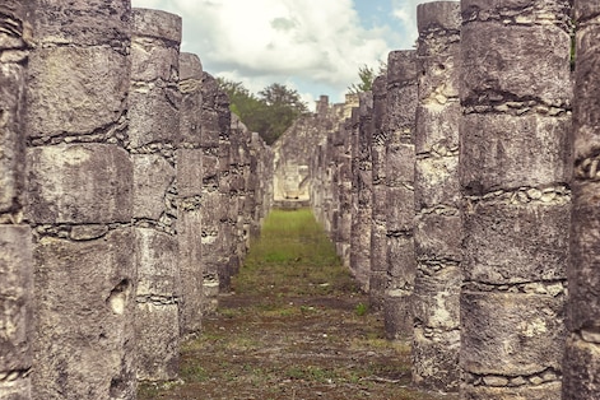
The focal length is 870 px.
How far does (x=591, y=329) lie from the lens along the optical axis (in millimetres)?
4314

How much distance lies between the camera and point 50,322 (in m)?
6.31

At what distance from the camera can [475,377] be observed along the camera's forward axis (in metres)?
6.66

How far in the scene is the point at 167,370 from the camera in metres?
9.38

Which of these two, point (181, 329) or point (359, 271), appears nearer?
point (181, 329)

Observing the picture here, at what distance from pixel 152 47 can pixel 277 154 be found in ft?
145

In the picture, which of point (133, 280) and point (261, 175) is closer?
point (133, 280)

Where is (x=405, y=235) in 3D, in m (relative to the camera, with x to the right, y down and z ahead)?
(1.43, 0.47, 11.68)

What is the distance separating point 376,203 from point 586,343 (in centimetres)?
1007

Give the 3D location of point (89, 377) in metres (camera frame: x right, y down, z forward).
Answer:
(-1.56, 1.32, 6.39)

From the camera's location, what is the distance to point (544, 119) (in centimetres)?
657

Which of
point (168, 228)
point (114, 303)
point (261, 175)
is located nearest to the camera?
point (114, 303)

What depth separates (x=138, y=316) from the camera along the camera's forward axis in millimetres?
9268

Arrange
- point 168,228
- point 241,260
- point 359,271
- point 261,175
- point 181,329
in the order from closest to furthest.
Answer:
1. point 168,228
2. point 181,329
3. point 359,271
4. point 241,260
5. point 261,175

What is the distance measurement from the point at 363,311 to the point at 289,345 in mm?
2774

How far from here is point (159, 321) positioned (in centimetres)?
934

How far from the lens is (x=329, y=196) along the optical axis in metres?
29.2

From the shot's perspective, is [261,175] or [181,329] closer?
[181,329]

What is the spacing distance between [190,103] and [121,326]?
622 centimetres

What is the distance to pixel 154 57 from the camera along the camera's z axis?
30.2ft

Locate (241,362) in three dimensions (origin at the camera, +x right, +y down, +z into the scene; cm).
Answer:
(-71, 198, 1050)

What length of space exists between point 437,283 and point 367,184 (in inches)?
275

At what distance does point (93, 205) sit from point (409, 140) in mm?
6211
